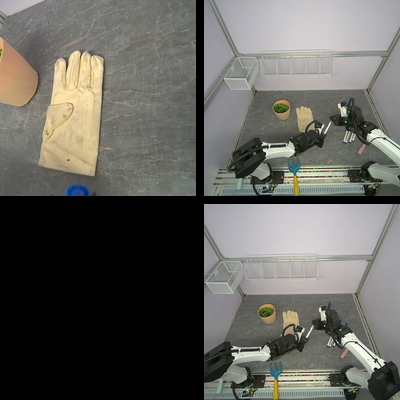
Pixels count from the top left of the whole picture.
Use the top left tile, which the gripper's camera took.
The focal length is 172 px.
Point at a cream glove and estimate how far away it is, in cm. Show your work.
Pixel: (74, 117)
Opposite edges: (66, 171), (84, 52)
Size in pixels = sqrt((84 - 66)**2 + (171 - 52)**2) = 120 px
True size ~ 23.3 cm
Distance = focal length * true size / size in pixels = 172 * 23.3 / 120 = 33.4 cm
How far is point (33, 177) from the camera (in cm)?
37.2
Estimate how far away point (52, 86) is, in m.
0.424
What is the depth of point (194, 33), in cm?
26.8
